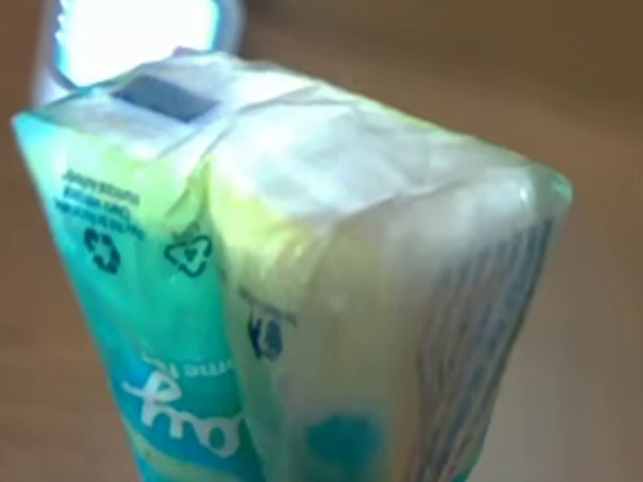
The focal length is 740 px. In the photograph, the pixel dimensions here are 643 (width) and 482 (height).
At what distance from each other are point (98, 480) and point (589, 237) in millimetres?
325

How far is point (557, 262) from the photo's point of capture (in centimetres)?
44.5

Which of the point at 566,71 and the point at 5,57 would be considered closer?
the point at 566,71

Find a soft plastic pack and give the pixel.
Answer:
(307, 292)

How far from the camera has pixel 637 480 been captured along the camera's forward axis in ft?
1.303

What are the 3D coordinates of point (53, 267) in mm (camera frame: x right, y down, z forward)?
(-163, 17, 462)

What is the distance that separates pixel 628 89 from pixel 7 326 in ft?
1.370

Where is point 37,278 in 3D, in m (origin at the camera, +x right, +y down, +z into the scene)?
(-0.172, 0.024, 0.461)

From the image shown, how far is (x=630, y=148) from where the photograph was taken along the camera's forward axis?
46.9 centimetres

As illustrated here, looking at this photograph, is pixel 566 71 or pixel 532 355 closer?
pixel 532 355

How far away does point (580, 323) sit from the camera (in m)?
0.431

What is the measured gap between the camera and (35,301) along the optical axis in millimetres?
456

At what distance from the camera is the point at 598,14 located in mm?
430

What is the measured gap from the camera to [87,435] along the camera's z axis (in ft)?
1.396

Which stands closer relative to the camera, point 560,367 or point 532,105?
point 560,367

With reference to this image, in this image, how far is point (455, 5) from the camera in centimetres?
46.4

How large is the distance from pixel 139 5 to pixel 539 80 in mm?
256

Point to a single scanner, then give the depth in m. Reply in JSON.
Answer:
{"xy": [126, 7], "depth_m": 0.429}

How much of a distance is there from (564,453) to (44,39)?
43.0 cm
